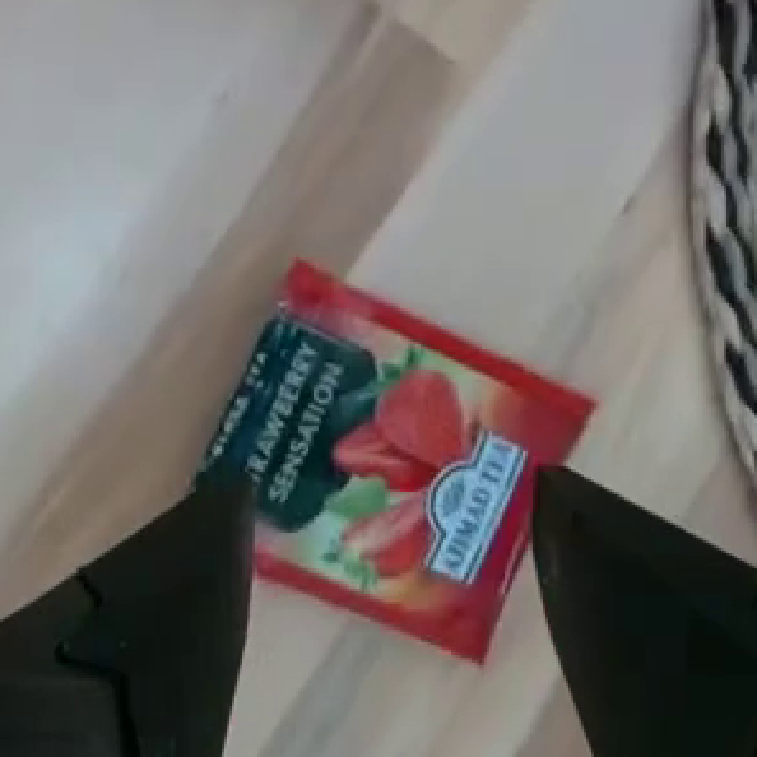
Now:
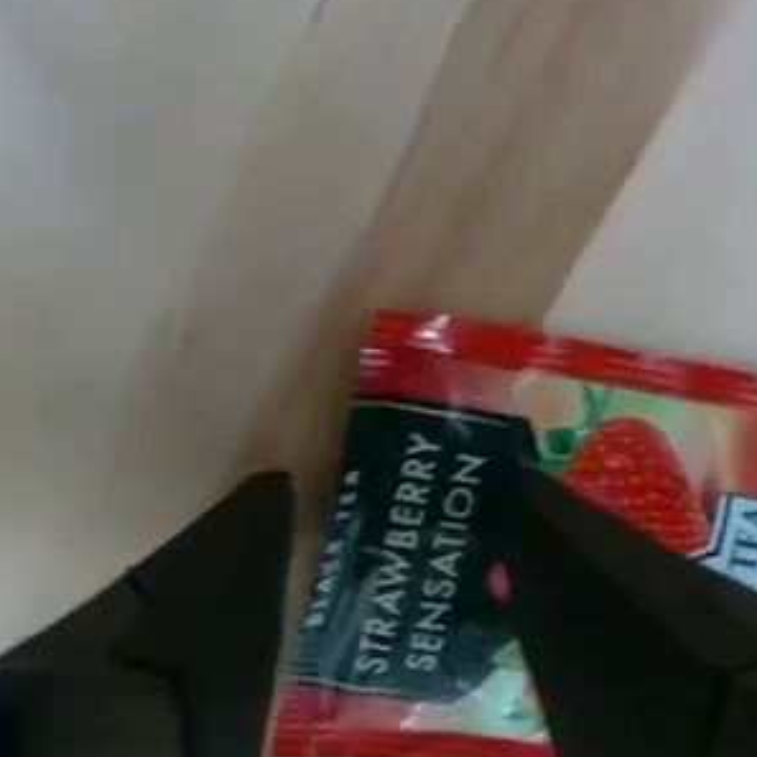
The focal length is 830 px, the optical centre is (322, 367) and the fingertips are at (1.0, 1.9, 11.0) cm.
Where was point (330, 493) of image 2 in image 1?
[246, 363]
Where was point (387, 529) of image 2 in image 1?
[275, 398]
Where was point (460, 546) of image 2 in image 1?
[318, 423]
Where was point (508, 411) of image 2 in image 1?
[360, 344]
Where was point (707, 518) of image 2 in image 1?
[470, 443]
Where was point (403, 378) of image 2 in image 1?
[301, 310]
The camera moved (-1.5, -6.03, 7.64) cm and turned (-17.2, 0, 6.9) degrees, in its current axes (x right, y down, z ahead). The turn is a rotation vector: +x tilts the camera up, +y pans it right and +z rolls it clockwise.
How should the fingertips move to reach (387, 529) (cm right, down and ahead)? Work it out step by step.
Match in image 1: (275, 398)
Lens distortion: small
Corrected for the turn = (275, 398) rotated by (17.2, 0, -6.9) degrees = (262, 150)
Parallax in y = 150 - 529 = -379 px
Pixels from centre = 150 - 367 = -217 px
Depth = (focal length * move down - pixels from centre * move ahead) / parallax = (830 * (-6.03) - (-217) * 7.64) / (-379) = (-5004.9 - (-1657.88)) / (-379) = -3347.02 / (-379) = 8.8 cm
Right of the camera = (x - centre x) * depth / focal length = (387 - 322) * 8.8 / 830 = 0.7 cm
Down from the camera = (y - centre y) * depth / focal length = (529 - 367) * 8.8 / 830 = 1.7 cm
Offset = (right, down, depth) - fingertips = (0.7, 1.7, 8.8) - (1.0, 1.9, 11.0) = (-0.3, -0.2, -2.2) cm
Between the fingers? yes
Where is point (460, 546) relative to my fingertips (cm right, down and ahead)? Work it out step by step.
Match in image 1: (318, 423)
Lens distortion: small
Corrected for the turn = (318, 423) rotated by (17.2, 0, -6.9) degrees = (309, 171)
Parallax in y = 171 - 546 = -375 px
Pixels from centre = 171 - 367 = -196 px
Depth = (focal length * move down - pixels from centre * move ahead) / parallax = (830 * (-6.03) - (-196) * 7.64) / (-375) = (-5004.9 - (-1497.44)) / (-375) = -3507.46 / (-375) = 9.4 cm
Right of the camera = (x - centre x) * depth / focal length = (460 - 322) * 9.4 / 830 = 1.6 cm
Down from the camera = (y - centre y) * depth / focal length = (546 - 367) * 9.4 / 830 = 2.0 cm
Offset = (right, down, depth) - fingertips = (1.6, 2.0, 9.4) - (1.0, 1.9, 11.0) = (0.6, 0.1, -1.6) cm
Between the fingers? yes
